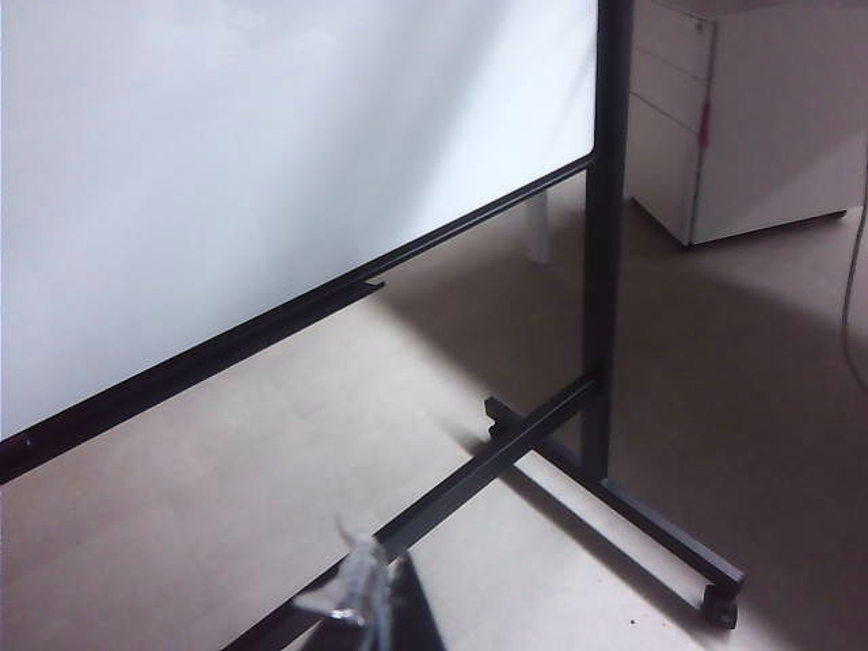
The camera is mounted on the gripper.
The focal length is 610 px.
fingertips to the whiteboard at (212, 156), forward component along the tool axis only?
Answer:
Estimated 36.2cm.
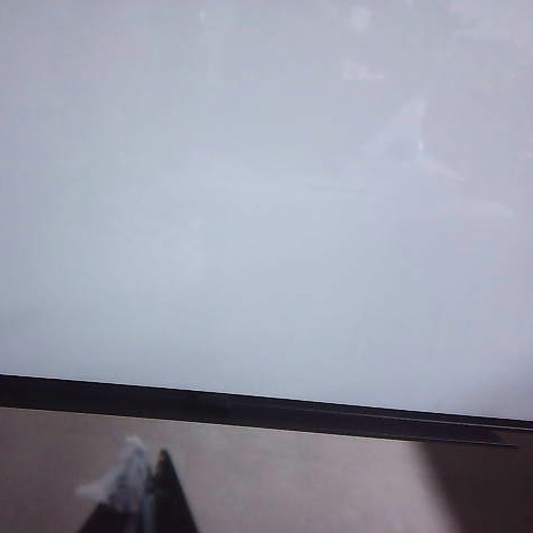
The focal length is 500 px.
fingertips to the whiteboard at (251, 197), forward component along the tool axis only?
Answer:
Estimated 31.2cm.
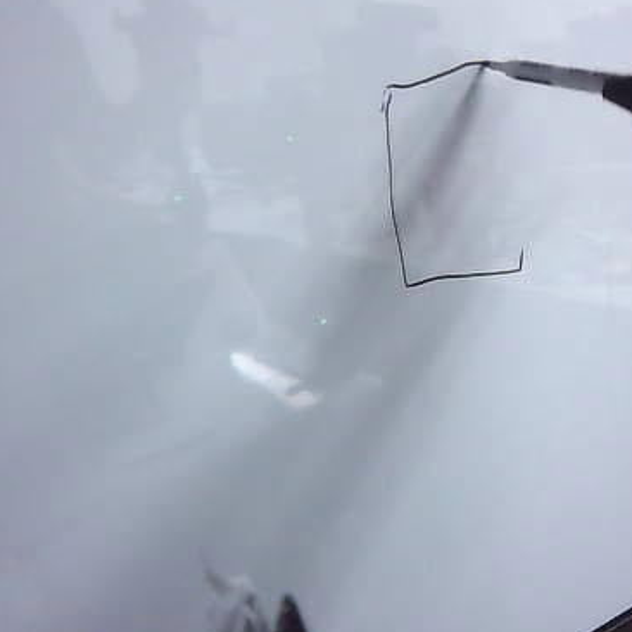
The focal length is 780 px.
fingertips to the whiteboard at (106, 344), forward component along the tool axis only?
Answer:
Estimated 31.8cm.
